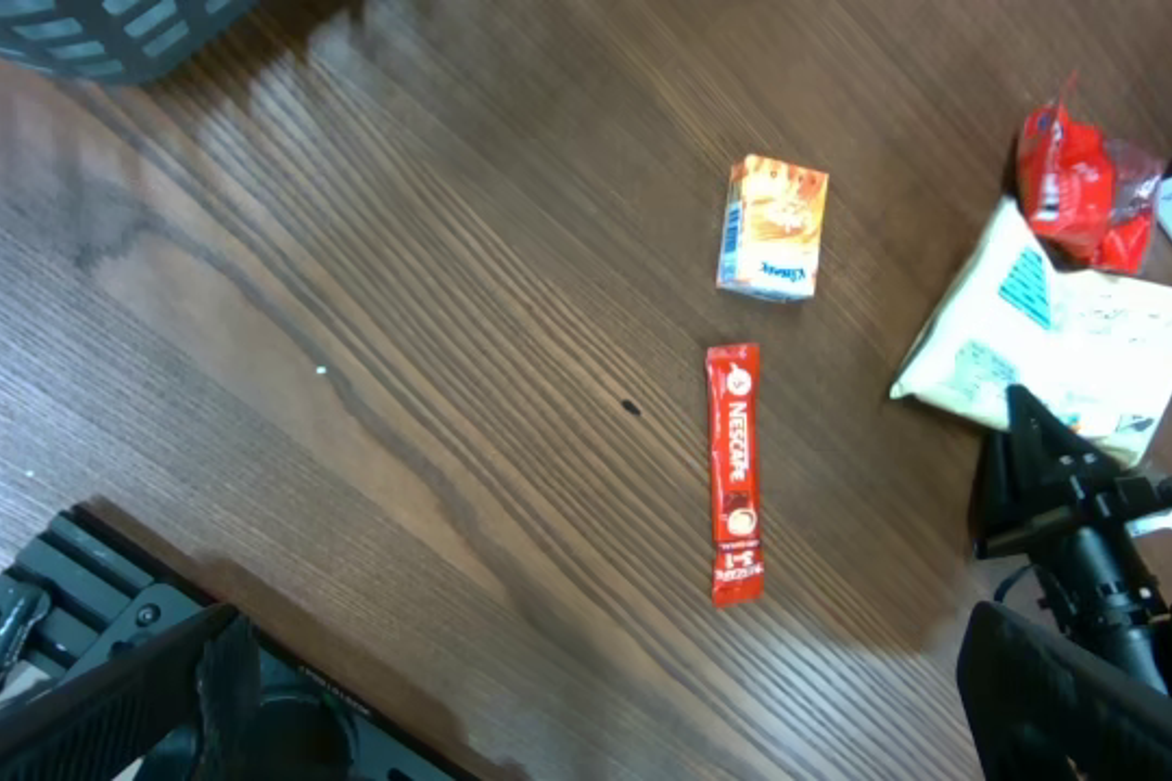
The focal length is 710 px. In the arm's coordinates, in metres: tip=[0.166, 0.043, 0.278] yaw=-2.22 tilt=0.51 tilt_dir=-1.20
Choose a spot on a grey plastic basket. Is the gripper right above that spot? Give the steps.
Grey plastic basket: pixel (113, 42)
Where the gripper would land: (450, 437)
Gap right in the picture ~ -0.134 m
Gap up in the picture ~ 0.161 m
Picture right, in the arm's axes = (cos(yaw), sin(yaw)) = (cos(-2.22), sin(-2.22)) = (-0.605, -0.797)
Picture up, in the arm's axes = (-sin(yaw), cos(yaw)) = (0.797, -0.605)
Move = gap right * picture right + gap up * picture up = -0.134 * (-0.605, -0.797) + 0.161 * (0.797, -0.605) = (0.209, 0.009) m
Target = tip + move = (0.166, 0.043) + (0.209, 0.009) = (0.375, 0.052) m
Distance to move = sqrt(0.209**2 + 0.009**2) = 0.209 m
Lined up (within 0.02 m)? 0.209 >= 0.02, so no
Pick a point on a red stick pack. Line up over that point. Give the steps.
Red stick pack: pixel (734, 361)
Where the gripper would land: (450, 437)
Gap right in the picture ~ 0.162 m
Gap up in the picture ~ 0.044 m
Picture right, in the arm's axes = (cos(yaw), sin(yaw)) = (cos(-2.22), sin(-2.22)) = (-0.605, -0.797)
Picture up, in the arm's axes = (-sin(yaw), cos(yaw)) = (0.797, -0.605)
Move = gap right * picture right + gap up * picture up = 0.162 * (-0.605, -0.797) + 0.044 * (0.797, -0.605) = (-0.063, -0.156) m
Target = tip + move = (0.166, 0.043) + (-0.063, -0.156) = (0.103, -0.113) m
Distance to move = sqrt((-0.063)**2 + (-0.156)**2) = 0.168 m
Lined up to begin with (within 0.02 m)? 0.168 >= 0.02, so no
